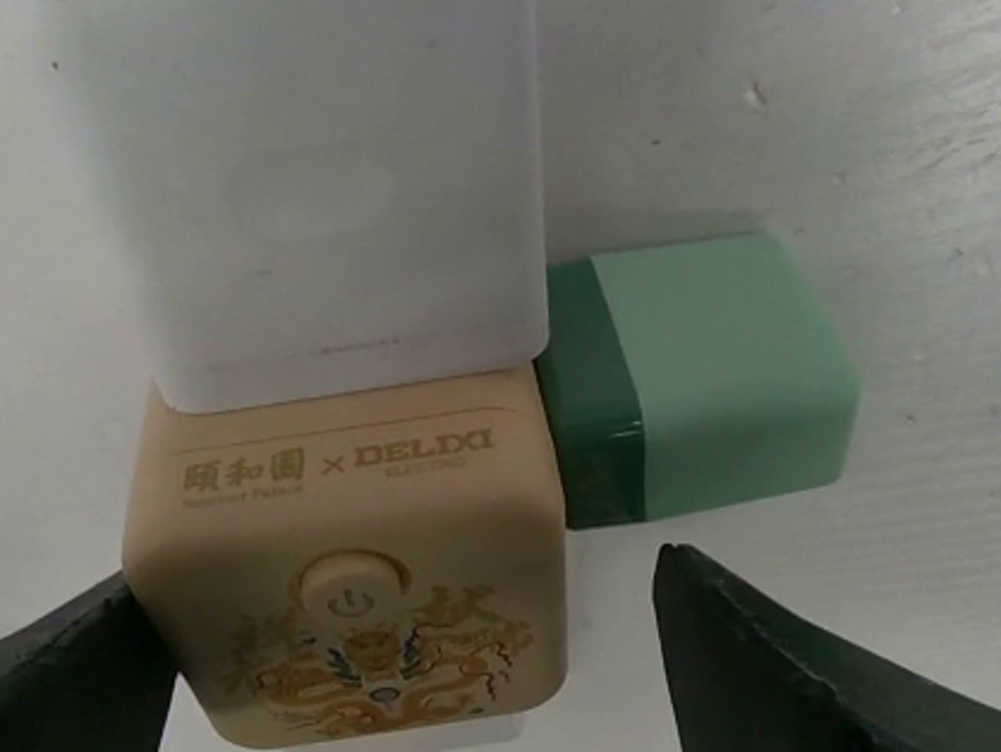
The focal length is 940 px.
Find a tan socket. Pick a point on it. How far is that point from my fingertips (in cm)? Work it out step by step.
Where the fingertips would meet: pixel (423, 559), depth ~ 14.8 cm
Tan socket: pixel (346, 564), depth ~ 11.5 cm
Ahead = object depth - fingertip depth = 11.5 - 14.8 = -3.3 cm
Right of the fingertips ~ -0.8 cm
Down from the fingertips ~ -0.5 cm
Distance = sqrt(ahead**2 + right**2 + down**2) = sqrt((-3.3)**2 + (-0.8)**2 + (-0.5)**2) = 3.4 cm
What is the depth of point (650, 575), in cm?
20.4
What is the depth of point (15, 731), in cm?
9.0
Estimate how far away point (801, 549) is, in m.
0.191
